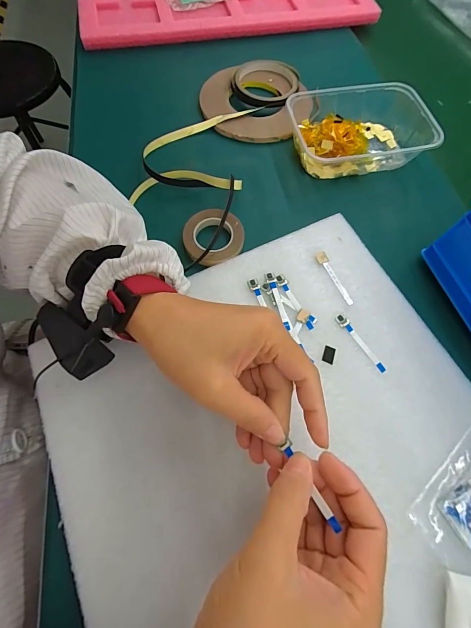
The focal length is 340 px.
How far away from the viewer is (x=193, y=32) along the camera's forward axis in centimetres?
45.5

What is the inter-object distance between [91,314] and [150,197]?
0.602 ft

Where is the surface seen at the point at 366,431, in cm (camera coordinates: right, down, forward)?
(10.6, 8.8, 28.9)

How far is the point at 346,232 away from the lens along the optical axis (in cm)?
34.7

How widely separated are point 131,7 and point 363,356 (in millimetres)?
644

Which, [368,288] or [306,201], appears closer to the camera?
[368,288]

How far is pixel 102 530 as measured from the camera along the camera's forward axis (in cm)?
26.7

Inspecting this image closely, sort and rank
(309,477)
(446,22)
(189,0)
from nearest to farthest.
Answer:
1. (309,477)
2. (189,0)
3. (446,22)

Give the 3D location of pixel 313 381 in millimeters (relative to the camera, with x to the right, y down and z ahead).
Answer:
(51, 38, 225)

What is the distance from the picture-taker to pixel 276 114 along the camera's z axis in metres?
0.40

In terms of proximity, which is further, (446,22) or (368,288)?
(446,22)

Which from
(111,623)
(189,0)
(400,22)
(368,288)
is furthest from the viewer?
(400,22)

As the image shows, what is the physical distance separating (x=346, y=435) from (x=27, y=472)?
0.27m

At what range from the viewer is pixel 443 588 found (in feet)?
0.86

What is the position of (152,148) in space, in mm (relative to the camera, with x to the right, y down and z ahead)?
(-102, -207, 382)

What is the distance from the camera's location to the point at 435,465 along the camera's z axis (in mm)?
280

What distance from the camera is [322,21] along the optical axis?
1.569 feet

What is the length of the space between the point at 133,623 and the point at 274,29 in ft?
2.30

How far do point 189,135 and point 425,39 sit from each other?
59.0 cm

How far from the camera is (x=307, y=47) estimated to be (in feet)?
1.60

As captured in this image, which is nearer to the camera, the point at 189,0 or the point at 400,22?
the point at 189,0

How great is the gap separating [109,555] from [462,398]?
0.965ft

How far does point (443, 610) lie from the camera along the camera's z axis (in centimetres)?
25.8
